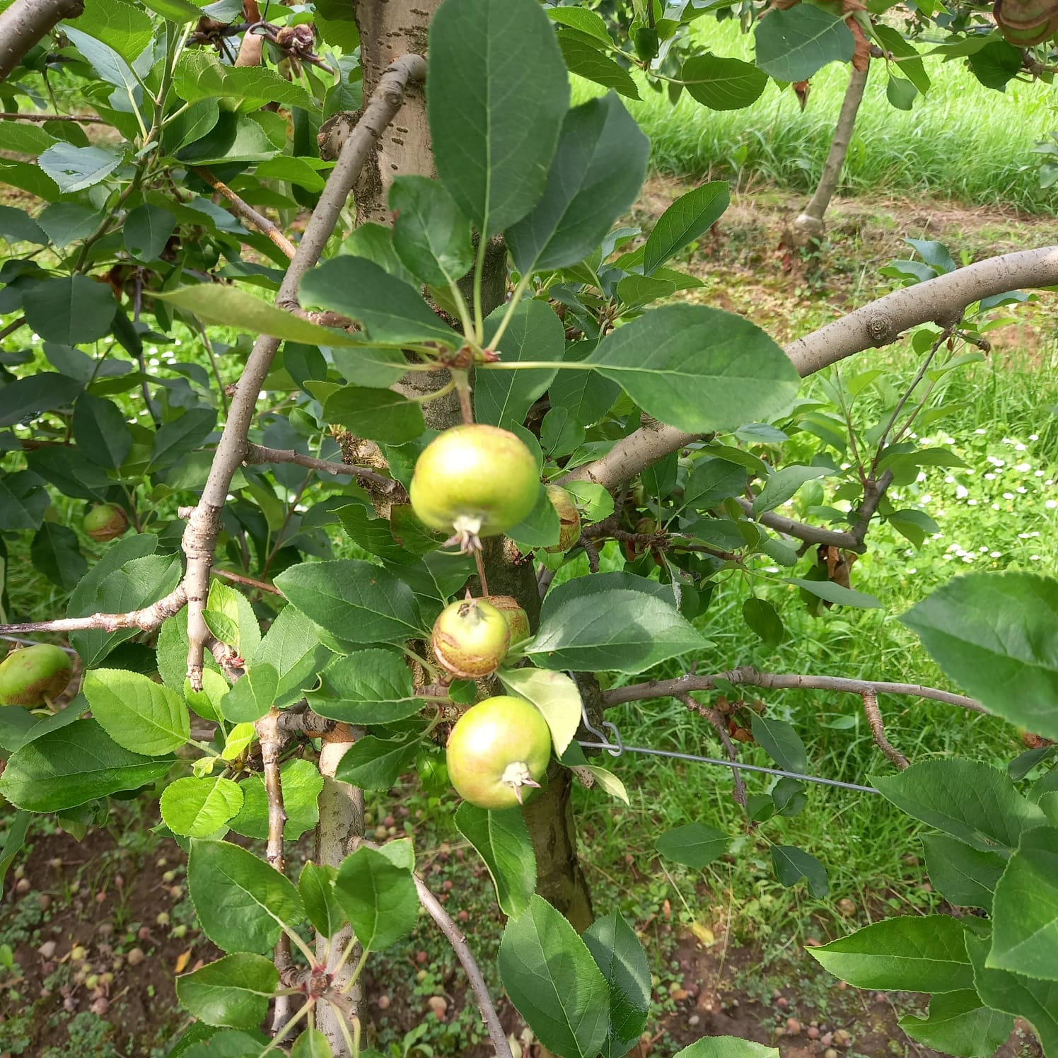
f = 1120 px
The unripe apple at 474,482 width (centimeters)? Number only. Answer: 4.1
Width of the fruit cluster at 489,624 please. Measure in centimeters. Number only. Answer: 5.4
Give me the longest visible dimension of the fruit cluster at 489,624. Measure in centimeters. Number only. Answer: 13.8
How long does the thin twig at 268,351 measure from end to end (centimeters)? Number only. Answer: 27.4
